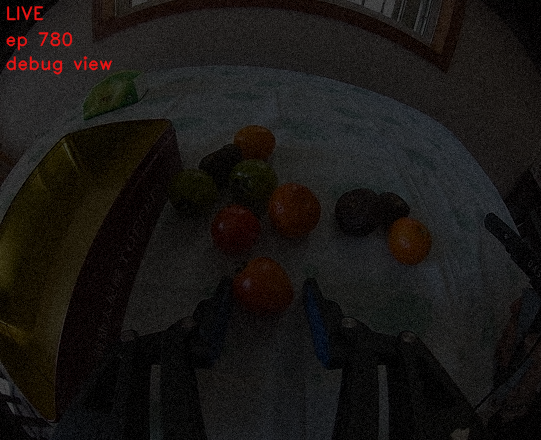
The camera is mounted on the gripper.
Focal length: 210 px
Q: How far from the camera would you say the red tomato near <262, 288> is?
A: 10.4 centimetres.
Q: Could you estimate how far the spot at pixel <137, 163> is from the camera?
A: 18.3 centimetres.
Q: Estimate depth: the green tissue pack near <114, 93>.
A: 24.3 centimetres.
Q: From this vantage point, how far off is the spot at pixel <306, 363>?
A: 10.4 centimetres.
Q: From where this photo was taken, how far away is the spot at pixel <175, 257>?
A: 13.3 centimetres.
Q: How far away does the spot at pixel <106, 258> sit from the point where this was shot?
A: 8.9 centimetres.
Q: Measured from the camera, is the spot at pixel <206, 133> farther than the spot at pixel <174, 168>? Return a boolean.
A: True
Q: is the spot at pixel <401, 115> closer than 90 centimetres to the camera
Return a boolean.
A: True
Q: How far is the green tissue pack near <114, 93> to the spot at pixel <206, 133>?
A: 25.7 centimetres.
